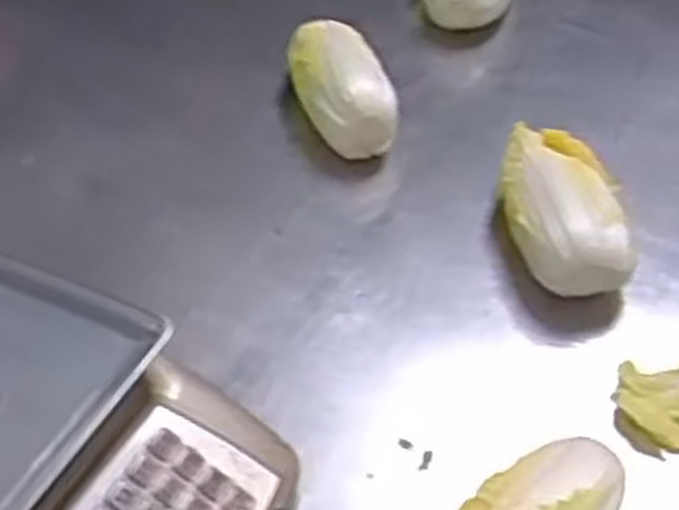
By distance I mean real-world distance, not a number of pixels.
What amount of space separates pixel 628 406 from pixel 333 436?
202 millimetres

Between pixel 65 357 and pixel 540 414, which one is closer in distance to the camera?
pixel 65 357

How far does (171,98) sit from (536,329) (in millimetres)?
454

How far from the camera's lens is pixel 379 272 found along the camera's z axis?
2.719 ft

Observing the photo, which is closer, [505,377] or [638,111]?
[505,377]

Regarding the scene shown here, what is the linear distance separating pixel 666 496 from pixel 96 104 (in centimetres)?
63.9

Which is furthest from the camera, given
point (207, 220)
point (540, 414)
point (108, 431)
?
point (207, 220)

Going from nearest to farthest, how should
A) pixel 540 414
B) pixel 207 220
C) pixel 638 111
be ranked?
pixel 540 414 < pixel 207 220 < pixel 638 111

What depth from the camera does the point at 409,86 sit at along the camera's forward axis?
101.4 centimetres

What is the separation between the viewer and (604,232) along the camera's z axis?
777 millimetres

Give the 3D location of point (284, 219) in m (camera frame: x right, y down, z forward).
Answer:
(-0.047, -0.031, 0.884)

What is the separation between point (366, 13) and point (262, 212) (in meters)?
0.324

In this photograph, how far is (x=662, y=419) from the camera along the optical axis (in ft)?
2.315

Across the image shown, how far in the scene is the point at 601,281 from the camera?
2.535 ft

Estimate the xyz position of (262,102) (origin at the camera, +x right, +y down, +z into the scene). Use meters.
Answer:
(-0.076, -0.149, 1.009)

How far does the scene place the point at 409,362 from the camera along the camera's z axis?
0.760 metres

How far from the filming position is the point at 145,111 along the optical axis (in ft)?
3.335

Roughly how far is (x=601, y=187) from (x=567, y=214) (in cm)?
5.2

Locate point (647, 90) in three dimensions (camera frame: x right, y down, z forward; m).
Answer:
(0.294, -0.158, 1.003)

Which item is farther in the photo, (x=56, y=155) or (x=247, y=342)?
(x=56, y=155)

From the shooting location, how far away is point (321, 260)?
848 mm

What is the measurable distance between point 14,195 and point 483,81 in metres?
0.460

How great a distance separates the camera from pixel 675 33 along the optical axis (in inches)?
41.73
